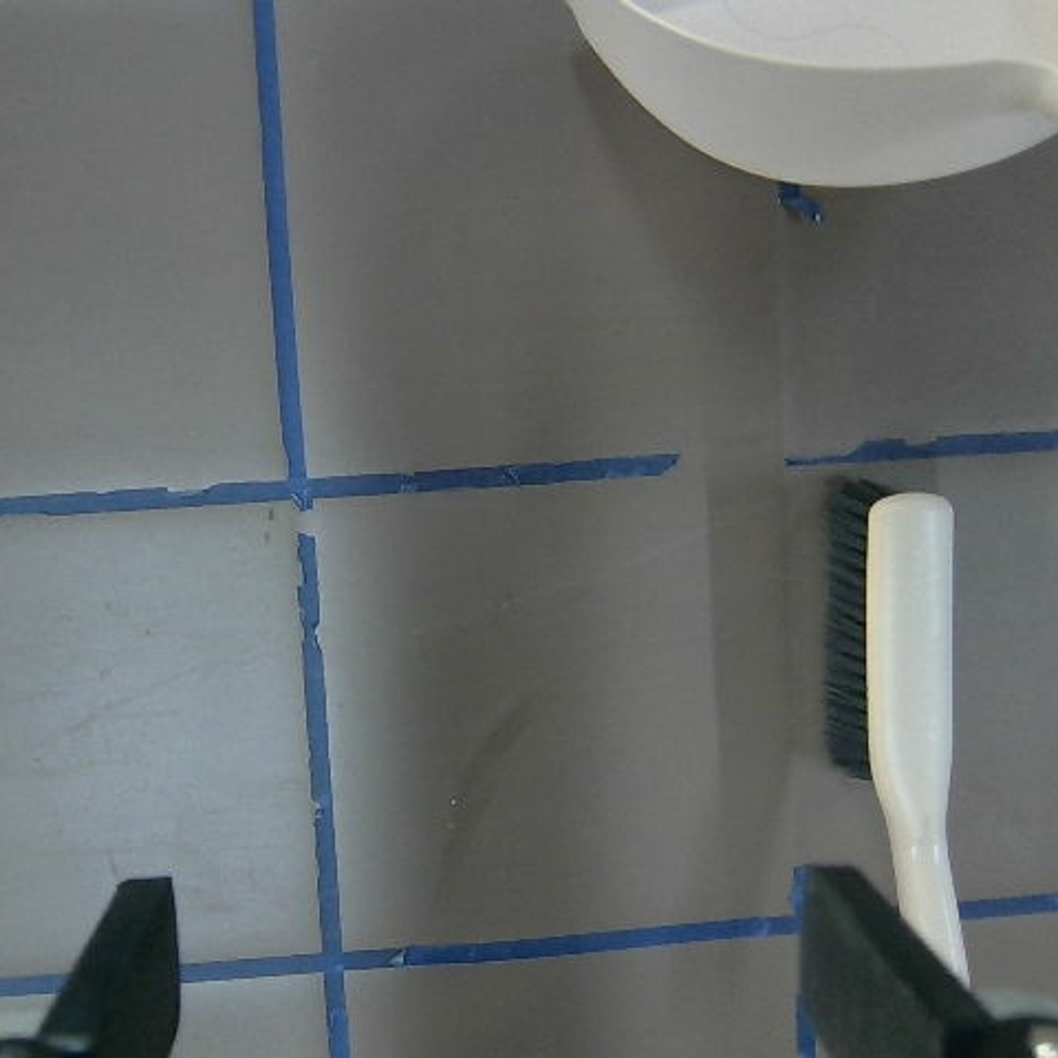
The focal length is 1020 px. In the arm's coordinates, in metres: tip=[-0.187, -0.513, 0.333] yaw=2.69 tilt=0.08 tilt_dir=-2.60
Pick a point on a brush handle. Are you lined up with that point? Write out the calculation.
Brush handle: pixel (913, 523)
Going straight down, the gripper lands at: (404, 618)
Gap right in the picture ≈ 0.226 m
Gap up in the picture ≈ 0.044 m
Picture right, in the arm's axes = (cos(yaw), sin(yaw)) = (cos(2.69), sin(2.69)) = (-0.900, 0.436)
Picture up, in the arm's axes = (-sin(yaw), cos(yaw)) = (-0.436, -0.900)
Move = gap right × picture right + gap up × picture up = 0.226 × (-0.900, 0.436) + 0.044 × (-0.436, -0.900) = (-0.223, 0.059) m
Goal = tip + move = (-0.187, -0.513) + (-0.223, 0.059) = (-0.410, -0.454) m
Distance to move = √((-0.223)² + 0.059²) = 0.231 m
Lined up (within 0.02 m)? 0.231 ≥ 0.02, so no
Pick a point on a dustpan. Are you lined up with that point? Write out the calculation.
Dustpan: pixel (829, 93)
Going straight down, the gripper lands at: (404, 618)
Gap right in the picture ≈ 0.141 m
Gap up in the picture ≈ 0.194 m
Picture right, in the arm's axes = (cos(yaw), sin(yaw)) = (cos(2.69), sin(2.69)) = (-0.900, 0.436)
Picture up, in the arm's axes = (-sin(yaw), cos(yaw)) = (-0.436, -0.900)
Move = gap right × picture right + gap up × picture up = 0.141 × (-0.900, 0.436) + 0.194 × (-0.436, -0.900) = (-0.211, -0.113) m
Goal = tip + move = (-0.187, -0.513) + (-0.211, -0.113) = (-0.398, -0.626) m
Distance to move = √((-0.211)² + (-0.113)²) = 0.239 m
Lined up (within 0.02 m)? 0.239 ≥ 0.02, so no
